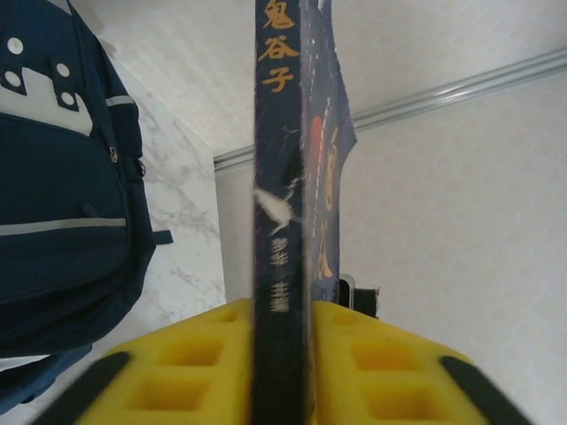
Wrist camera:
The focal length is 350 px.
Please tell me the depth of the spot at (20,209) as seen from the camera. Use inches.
11.3in
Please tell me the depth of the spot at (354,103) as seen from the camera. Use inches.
30.5in
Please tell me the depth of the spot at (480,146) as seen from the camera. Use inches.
28.9in
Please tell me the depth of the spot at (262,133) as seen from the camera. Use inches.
3.2in
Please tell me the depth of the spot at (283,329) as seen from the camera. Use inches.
2.8in
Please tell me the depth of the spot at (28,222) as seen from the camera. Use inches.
11.3in
